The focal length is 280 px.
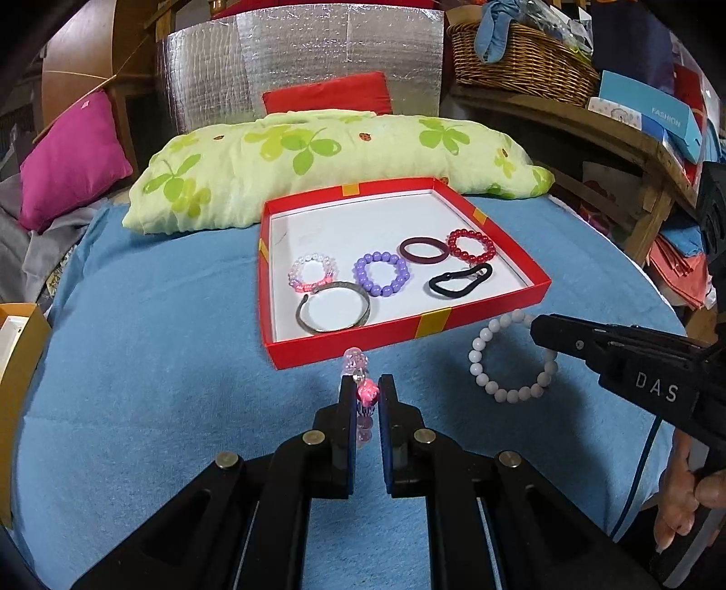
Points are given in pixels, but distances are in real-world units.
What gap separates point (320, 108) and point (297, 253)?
71.5cm

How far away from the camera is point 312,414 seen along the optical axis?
0.178 metres

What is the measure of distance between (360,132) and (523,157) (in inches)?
16.60

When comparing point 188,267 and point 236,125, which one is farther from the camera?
point 236,125

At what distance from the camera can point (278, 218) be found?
0.372 meters

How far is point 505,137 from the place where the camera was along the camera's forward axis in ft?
1.503

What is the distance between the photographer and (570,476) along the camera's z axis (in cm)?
13.0

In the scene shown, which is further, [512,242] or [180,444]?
[512,242]

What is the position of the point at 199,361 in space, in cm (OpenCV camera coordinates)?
(-14.0, 4.3, 20.7)

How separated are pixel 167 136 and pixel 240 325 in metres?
0.971

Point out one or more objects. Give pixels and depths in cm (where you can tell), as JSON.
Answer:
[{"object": "box", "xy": [409, 327], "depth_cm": 20.7}, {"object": "blue blanket", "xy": [159, 363], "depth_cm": 20.3}, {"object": "blue carton", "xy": [654, 114]}, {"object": "metal bangle", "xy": [334, 307]}, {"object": "pink charm", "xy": [366, 394], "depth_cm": 11.5}, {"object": "white bead bracelet", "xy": [513, 359]}]

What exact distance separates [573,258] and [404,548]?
0.415m

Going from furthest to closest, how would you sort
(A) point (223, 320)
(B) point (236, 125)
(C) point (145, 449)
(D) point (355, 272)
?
1. (B) point (236, 125)
2. (D) point (355, 272)
3. (A) point (223, 320)
4. (C) point (145, 449)

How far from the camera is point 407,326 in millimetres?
205

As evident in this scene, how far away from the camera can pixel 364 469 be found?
5.95 inches

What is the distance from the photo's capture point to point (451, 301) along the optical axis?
247 millimetres

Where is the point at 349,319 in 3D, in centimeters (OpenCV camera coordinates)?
(-1.1, 0.7, 23.5)

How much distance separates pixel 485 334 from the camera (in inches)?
8.06
